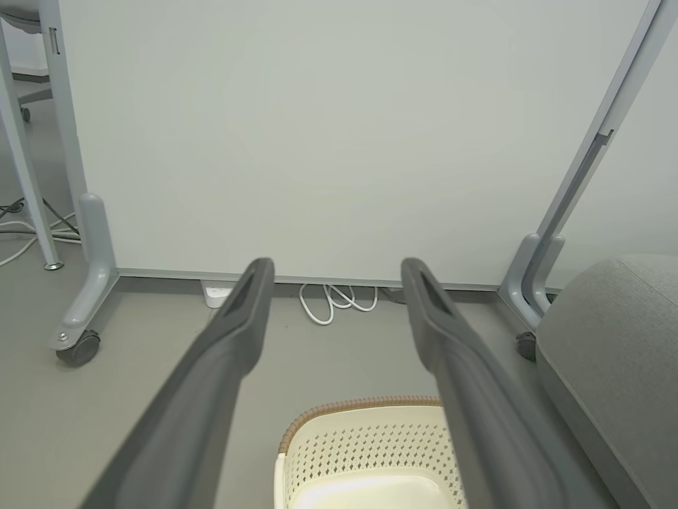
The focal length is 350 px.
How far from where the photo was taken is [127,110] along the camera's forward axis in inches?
21.77

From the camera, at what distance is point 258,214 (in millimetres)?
686

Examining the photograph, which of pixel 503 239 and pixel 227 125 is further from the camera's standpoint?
pixel 503 239

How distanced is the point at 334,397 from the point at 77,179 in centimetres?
59.6

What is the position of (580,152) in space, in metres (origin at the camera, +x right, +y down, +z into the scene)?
(0.513, -0.218, 0.704)

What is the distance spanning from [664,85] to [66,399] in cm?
123.4

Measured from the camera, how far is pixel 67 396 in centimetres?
55.4

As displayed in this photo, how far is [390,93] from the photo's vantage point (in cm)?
59.0

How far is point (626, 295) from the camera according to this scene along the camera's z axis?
0.509m

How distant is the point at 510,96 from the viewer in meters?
0.619

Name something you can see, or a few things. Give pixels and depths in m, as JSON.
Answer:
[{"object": "basket", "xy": [364, 452], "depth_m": 0.499}]

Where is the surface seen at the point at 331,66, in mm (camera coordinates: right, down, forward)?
(-12, -309, 556)

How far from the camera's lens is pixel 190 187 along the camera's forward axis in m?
0.637

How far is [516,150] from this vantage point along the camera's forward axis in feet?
2.242

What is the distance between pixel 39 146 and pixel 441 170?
5.155 feet

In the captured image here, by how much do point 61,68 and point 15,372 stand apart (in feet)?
1.626

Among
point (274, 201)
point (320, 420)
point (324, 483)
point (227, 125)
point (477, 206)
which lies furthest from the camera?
point (477, 206)

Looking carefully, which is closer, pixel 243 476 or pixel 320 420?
pixel 320 420
